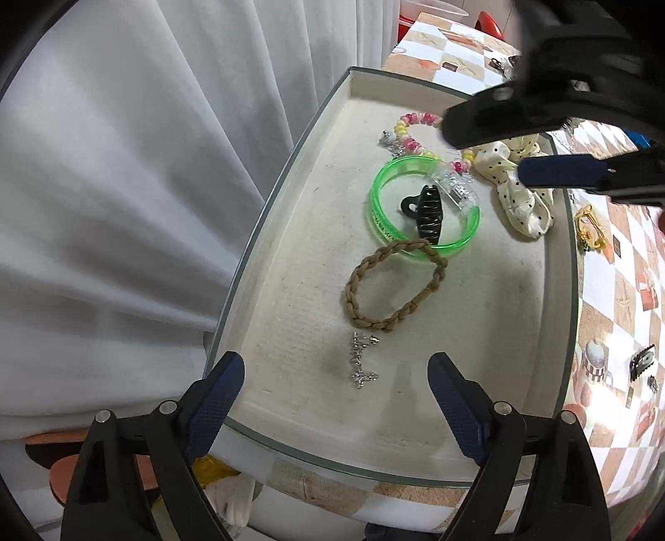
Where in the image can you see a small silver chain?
(357,359)

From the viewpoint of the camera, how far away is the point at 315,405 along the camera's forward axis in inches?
5.66

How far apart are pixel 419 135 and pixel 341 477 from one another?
0.880 feet

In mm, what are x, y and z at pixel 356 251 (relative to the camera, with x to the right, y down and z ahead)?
(14, -22, 165)

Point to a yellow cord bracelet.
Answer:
[590,229]

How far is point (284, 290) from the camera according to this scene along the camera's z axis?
162 millimetres

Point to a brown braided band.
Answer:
(393, 287)

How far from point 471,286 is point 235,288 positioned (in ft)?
0.479

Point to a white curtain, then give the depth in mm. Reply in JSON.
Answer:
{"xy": [146, 167], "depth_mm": 282}

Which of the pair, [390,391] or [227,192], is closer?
[390,391]

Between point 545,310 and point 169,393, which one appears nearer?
point 545,310

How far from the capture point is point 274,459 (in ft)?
0.452

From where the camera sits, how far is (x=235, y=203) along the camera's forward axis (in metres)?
0.520

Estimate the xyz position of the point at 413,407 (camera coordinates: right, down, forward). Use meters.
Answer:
(0.048, 0.075, 0.139)

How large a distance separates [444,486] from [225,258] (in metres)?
0.583

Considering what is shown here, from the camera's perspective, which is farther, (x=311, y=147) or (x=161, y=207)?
(x=161, y=207)

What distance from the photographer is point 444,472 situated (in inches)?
4.46

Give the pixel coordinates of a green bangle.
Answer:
(380, 219)

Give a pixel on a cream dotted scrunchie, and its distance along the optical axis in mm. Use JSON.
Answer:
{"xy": [524, 196], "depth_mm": 143}

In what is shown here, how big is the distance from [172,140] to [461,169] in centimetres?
39.0

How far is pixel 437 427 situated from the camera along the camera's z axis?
0.440 ft

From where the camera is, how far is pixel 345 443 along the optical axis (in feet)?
0.443

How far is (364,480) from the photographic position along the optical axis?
0.424 ft
